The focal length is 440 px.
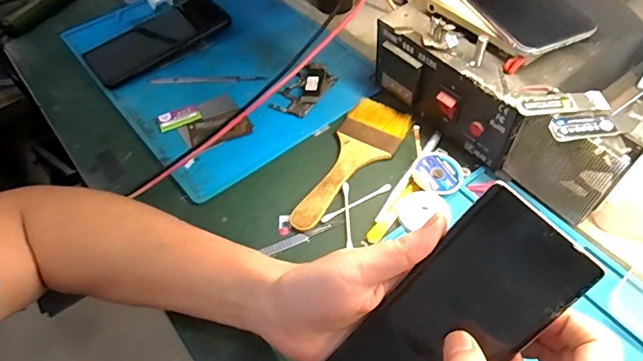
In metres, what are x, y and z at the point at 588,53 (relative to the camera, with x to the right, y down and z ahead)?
(0.223, -0.105, 0.358)

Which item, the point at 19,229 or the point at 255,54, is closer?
the point at 19,229

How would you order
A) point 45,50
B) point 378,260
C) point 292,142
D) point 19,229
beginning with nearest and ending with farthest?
1. point 378,260
2. point 19,229
3. point 292,142
4. point 45,50

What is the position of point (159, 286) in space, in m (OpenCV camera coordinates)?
(-0.113, 0.074, 0.309)

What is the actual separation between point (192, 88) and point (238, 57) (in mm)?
74

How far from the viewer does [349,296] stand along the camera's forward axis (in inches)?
9.45

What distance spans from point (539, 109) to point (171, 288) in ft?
0.964

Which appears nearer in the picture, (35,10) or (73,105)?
(73,105)

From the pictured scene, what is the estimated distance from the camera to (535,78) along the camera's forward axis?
0.347 m

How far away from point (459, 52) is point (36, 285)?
0.381 metres

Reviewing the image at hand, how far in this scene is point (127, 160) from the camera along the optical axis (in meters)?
0.448

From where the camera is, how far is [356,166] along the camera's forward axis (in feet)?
1.352

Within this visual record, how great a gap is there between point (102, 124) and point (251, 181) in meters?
0.190

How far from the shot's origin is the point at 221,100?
1.613ft

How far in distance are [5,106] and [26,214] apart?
0.677 meters

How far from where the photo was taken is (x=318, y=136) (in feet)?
1.464

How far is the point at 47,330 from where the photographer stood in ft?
3.647

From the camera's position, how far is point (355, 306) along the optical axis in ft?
0.795

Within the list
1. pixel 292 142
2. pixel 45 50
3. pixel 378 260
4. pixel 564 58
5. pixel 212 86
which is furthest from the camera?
pixel 45 50

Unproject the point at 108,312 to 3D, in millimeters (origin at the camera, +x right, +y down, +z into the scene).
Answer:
(-544, 339, 1138)

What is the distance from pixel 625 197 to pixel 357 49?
31.7cm

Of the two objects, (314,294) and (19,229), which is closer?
(314,294)

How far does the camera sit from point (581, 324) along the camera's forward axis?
0.715 ft
